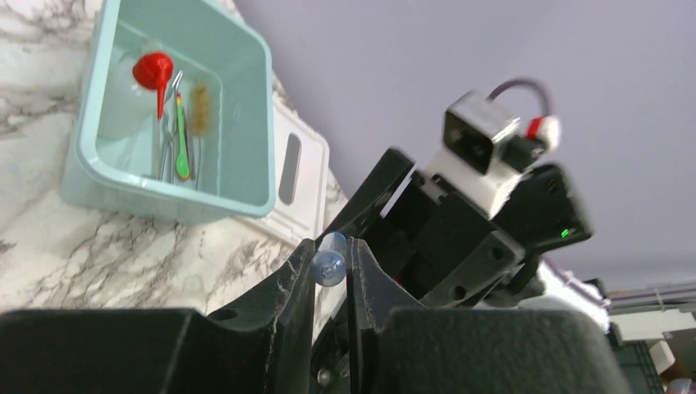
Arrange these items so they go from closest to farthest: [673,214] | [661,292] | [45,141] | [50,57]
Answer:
[45,141] < [50,57] < [673,214] < [661,292]

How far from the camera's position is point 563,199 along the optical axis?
26.5 cm

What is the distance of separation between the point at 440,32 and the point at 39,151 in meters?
0.63

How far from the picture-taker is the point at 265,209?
0.44 m

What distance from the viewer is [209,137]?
0.55 metres

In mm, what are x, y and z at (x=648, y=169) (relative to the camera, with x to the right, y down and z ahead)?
(531, -57, 627)

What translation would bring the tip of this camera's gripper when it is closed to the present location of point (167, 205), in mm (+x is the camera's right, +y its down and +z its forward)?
(-206, -14, 260)

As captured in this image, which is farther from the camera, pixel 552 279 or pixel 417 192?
pixel 552 279

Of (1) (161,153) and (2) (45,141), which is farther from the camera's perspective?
(1) (161,153)

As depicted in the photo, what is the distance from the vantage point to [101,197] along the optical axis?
14.88 inches

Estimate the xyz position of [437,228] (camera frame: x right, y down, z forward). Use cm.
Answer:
(5.8, 1.8, 24.0)

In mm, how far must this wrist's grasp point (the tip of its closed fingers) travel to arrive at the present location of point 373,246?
123

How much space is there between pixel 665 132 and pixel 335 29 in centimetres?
62.3

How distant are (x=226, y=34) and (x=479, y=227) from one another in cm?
46.6

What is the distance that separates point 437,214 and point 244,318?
0.19 m

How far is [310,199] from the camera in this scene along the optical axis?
72.0 centimetres

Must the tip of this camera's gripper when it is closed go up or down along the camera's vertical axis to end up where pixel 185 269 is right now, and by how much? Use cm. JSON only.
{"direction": "down", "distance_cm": 7.5}

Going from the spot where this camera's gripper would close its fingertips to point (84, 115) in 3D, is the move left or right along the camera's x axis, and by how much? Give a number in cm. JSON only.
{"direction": "left", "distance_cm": 22.3}

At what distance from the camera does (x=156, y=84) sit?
14.74 inches

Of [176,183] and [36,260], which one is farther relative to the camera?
[176,183]

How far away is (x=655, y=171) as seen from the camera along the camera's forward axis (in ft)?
2.05

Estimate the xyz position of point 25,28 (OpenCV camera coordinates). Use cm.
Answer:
(-38.3, -20.3, 41.5)

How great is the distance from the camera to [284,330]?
6.3 cm

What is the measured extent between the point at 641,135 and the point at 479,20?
13.53 inches

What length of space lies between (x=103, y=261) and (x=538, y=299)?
48.7 cm

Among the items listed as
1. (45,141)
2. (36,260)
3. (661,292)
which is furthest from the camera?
(661,292)

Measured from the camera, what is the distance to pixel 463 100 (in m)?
0.22
